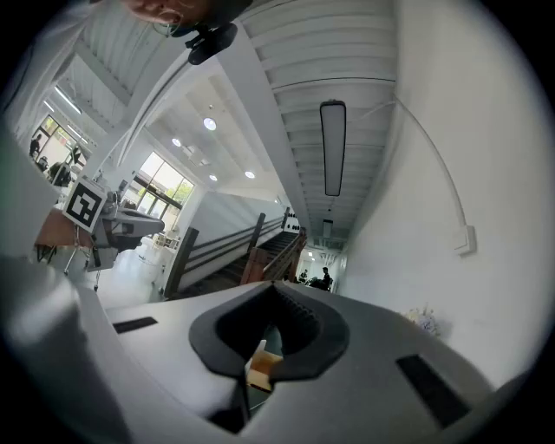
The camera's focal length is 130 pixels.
Question: What's the distance to the point at <199, 292> from the camera position? Roughly is fine.
Answer: 2.0 meters

Question: Camera-to-point at <311, 238> range? Roughly is fine.
Answer: 4.8 meters

Question: Of the two, the point at <178, 127> and the point at <391, 179>, which one is farther back?
Answer: The point at <178, 127>

Question: Kindly provide the distance between the point at <303, 110> and the point at <290, 264>. Roughly is fine.
Answer: 3.2 meters

